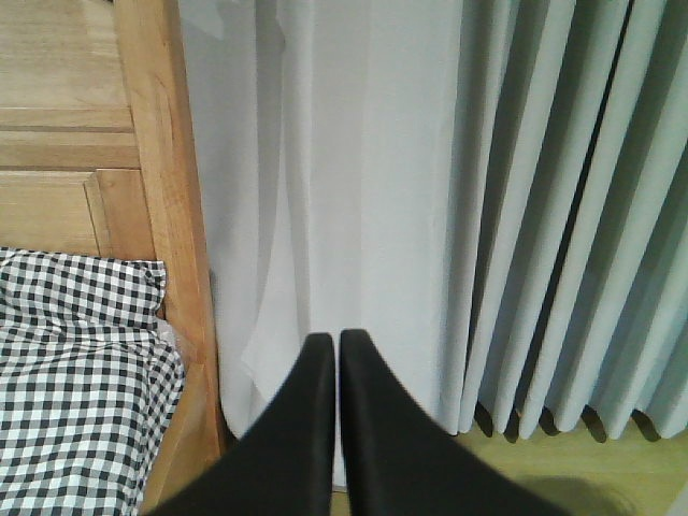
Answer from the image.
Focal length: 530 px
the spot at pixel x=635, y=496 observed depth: 115.8 cm.
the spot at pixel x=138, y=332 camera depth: 77.9 cm.
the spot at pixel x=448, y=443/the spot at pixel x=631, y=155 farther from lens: The spot at pixel x=631, y=155.
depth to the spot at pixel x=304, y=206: 82.0 cm.
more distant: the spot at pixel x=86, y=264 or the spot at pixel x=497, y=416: The spot at pixel x=497, y=416.
